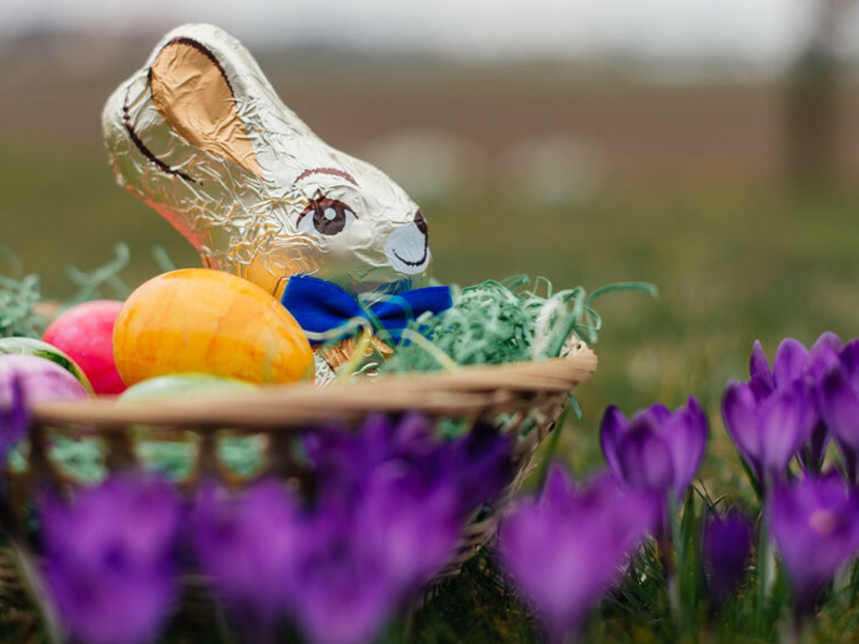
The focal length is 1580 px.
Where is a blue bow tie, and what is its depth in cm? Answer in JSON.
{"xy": [346, 307], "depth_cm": 50.7}
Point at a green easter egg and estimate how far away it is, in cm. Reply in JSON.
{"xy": [184, 386], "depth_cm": 43.0}
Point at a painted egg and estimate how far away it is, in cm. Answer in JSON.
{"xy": [208, 330], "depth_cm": 46.7}
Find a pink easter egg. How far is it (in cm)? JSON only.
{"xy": [33, 379], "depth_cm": 44.1}
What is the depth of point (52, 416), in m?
0.383
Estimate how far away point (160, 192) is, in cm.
53.7
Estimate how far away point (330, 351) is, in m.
0.511
